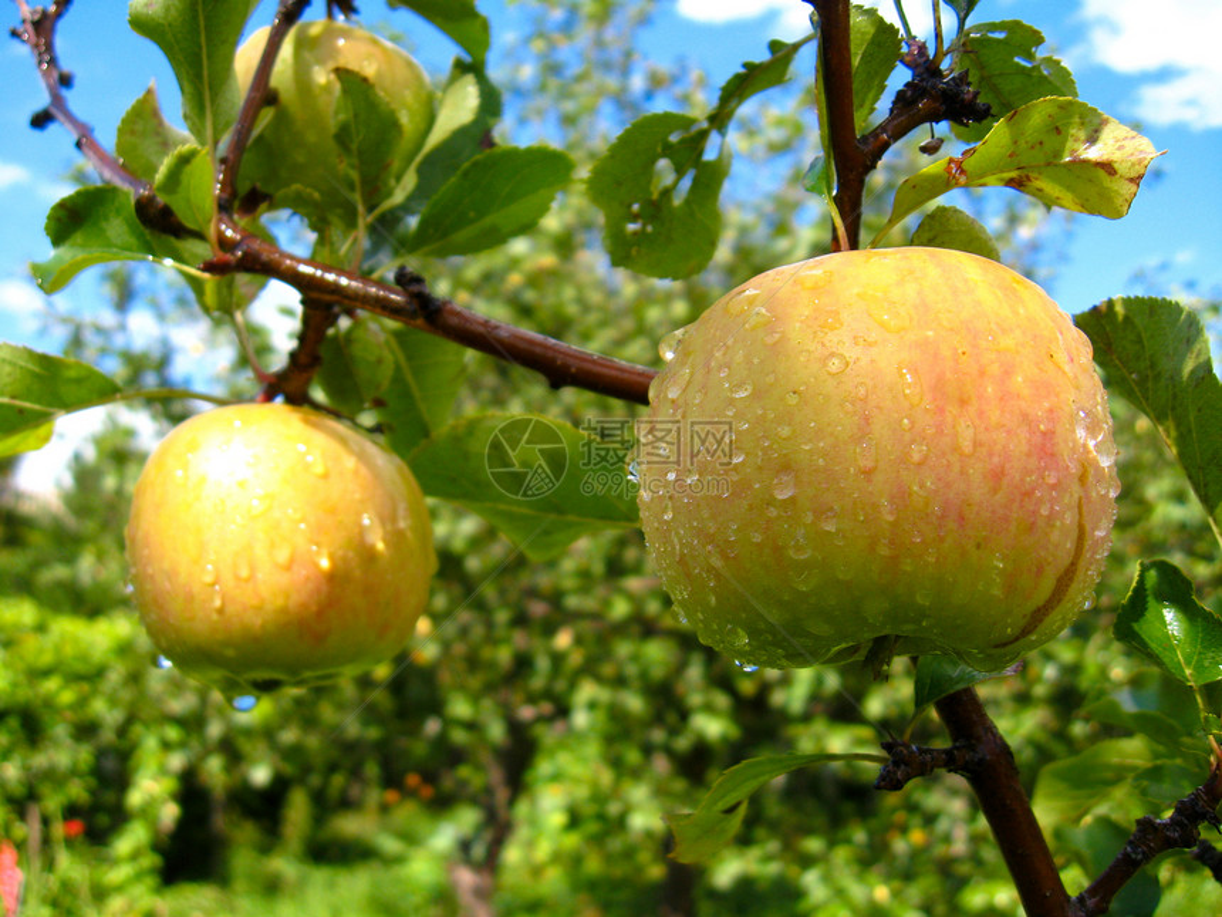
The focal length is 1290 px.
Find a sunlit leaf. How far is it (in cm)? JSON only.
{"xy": [732, 802], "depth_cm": 24.5}
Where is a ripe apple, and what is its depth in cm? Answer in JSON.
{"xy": [877, 465], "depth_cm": 19.8}
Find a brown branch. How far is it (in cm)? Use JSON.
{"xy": [432, 317], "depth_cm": 26.4}
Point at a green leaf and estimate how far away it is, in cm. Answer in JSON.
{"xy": [1042, 161], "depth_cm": 21.6}
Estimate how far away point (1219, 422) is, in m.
0.245
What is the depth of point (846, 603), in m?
0.203
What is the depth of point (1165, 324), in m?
0.242
